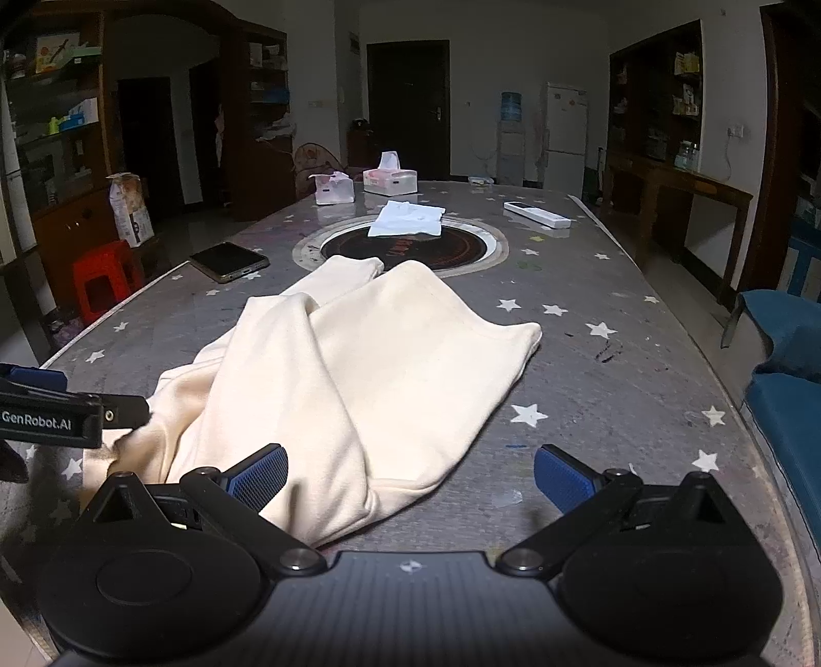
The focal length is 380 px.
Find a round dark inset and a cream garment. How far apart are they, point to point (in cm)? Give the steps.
Round dark inset: pixel (454, 249), depth ≈ 51.6 cm
Cream garment: pixel (372, 388), depth ≈ 25.2 cm
Gap in the image plane ≈ 19.1 cm
Depth gap = 51.6 - 25.2 = 26.4 cm
Straight-line distance = √(gap in the image plane² + depth gap²) = √(19.1² + 26.4²) = 32.6 cm
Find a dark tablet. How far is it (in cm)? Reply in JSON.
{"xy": [223, 262], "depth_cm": 47.7}
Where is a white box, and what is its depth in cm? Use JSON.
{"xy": [334, 188], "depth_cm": 76.8}
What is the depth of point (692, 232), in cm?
220.3
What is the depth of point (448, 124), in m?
4.110
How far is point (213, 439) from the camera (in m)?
0.179
